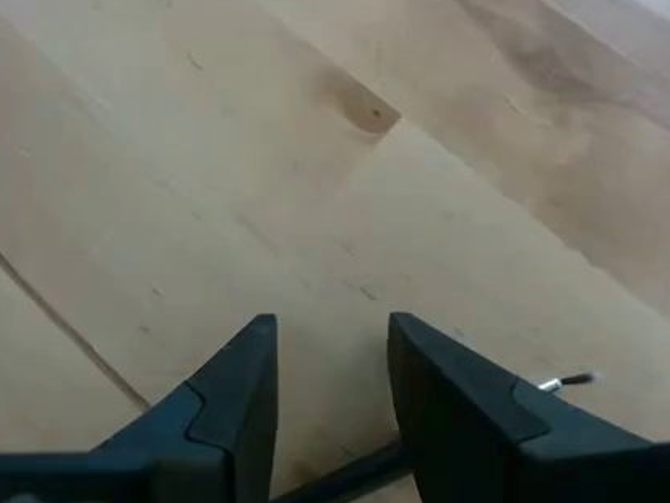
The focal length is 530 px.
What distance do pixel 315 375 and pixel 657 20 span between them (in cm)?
11.3

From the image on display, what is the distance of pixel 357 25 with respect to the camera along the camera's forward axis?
127 millimetres

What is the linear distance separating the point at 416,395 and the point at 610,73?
3.49 inches

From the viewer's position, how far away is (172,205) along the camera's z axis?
11.8 centimetres

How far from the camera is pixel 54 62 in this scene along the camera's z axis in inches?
4.91

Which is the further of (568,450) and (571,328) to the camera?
(571,328)

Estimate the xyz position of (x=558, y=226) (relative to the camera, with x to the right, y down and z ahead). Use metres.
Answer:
(0.048, -0.005, 0.118)

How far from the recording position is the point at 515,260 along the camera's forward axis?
11.6cm

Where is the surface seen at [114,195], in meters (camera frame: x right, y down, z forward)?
(-0.051, -0.013, 0.119)

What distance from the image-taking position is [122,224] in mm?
117

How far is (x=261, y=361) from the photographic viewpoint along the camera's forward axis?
0.081 metres

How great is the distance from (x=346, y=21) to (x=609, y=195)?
0.072m

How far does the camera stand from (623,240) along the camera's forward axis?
0.117 meters

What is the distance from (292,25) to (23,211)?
0.078m

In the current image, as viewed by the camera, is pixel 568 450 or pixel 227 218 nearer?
pixel 568 450

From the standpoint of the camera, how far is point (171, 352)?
0.368ft

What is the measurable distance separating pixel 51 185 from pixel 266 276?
56 millimetres

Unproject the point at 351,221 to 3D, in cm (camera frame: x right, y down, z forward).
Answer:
(0.3, -0.7, 11.8)

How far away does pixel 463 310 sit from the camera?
11.4 cm

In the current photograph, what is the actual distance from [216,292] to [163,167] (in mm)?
32
